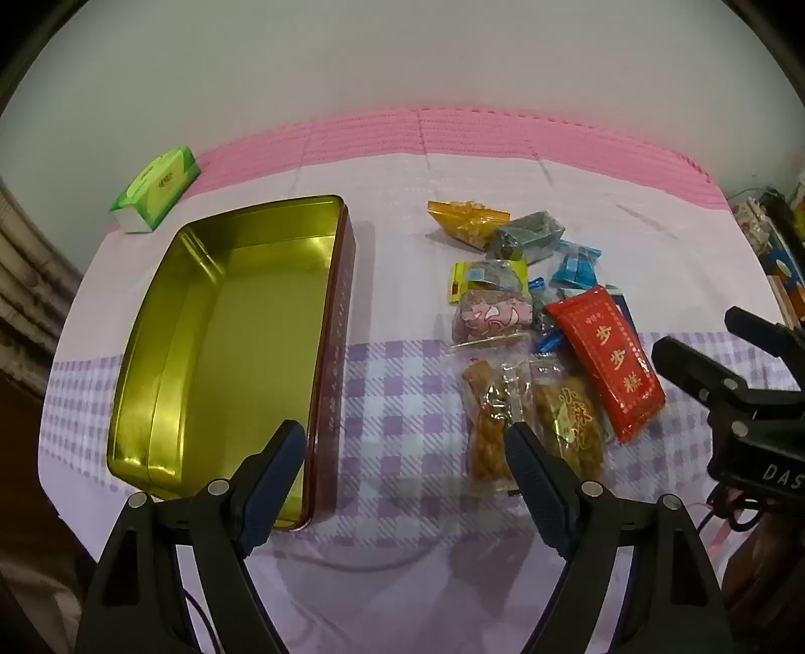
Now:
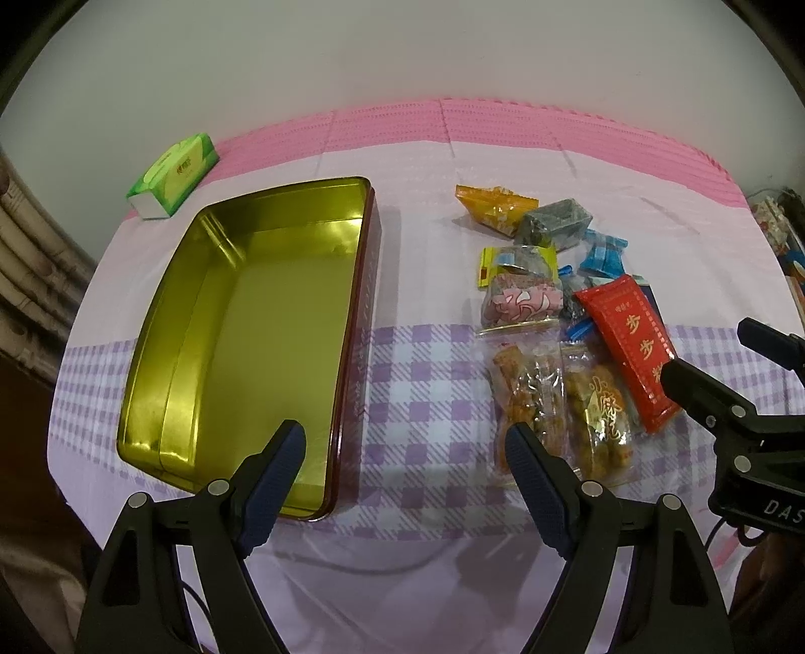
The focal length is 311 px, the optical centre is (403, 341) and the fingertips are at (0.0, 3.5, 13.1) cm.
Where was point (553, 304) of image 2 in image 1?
[522, 318]
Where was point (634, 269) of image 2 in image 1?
[607, 279]
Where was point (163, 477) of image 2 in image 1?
[151, 490]
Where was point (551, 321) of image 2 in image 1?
[521, 334]
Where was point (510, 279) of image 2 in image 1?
[479, 295]
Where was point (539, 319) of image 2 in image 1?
[508, 333]
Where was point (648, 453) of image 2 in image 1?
[622, 460]
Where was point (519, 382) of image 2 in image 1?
[487, 397]
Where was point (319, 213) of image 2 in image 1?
[295, 230]
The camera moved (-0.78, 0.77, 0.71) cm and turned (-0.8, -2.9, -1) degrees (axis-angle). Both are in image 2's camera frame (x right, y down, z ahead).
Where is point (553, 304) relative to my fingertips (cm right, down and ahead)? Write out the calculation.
In image 1: (522, 318)
Lens distortion: too large to triangulate
Estimated depth ≈ 18.1 cm
Right of the camera ≈ 9.5 cm
Down from the camera ≈ -2.4 cm
Offset = (right, down, depth) − fingertips = (9.5, -2.4, 18.1) − (0.0, 3.5, 13.1) = (9.5, -5.9, 5.0) cm
Between the fingers? no
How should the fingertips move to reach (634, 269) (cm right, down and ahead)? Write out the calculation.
In image 1: (607, 279)
Lens distortion: too large to triangulate
Estimated depth ≈ 21.4 cm
Right of the camera ≈ 20.5 cm
Down from the camera ≈ -6.3 cm
Offset = (right, down, depth) − fingertips = (20.5, -6.3, 21.4) − (0.0, 3.5, 13.1) = (20.5, -9.8, 8.3) cm
Between the fingers? no
